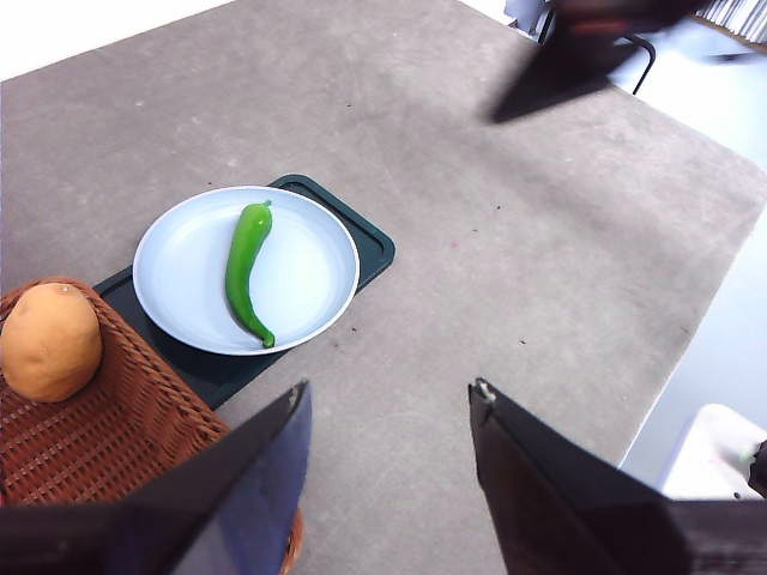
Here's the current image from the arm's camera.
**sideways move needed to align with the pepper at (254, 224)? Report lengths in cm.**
Left: 13.5 cm.

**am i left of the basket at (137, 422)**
No.

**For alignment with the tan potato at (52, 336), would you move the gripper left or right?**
Left.

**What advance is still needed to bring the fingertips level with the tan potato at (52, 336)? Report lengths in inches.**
8.7 in.

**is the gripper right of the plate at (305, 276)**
Yes.

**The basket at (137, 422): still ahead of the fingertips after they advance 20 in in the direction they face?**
No.

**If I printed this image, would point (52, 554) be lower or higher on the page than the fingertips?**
Lower.

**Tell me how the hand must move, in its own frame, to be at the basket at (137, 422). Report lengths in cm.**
Left: 19.2 cm, down: 16.8 cm, forward: 23.6 cm.

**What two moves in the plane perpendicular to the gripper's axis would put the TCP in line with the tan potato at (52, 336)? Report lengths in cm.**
Left: 23.0 cm, down: 8.8 cm.

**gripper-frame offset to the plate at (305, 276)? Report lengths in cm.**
Left: 8.6 cm, down: 10.5 cm, forward: 39.1 cm.

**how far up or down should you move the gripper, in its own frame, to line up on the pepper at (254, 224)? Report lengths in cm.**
Down: 5.6 cm.

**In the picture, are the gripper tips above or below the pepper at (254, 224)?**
Below.

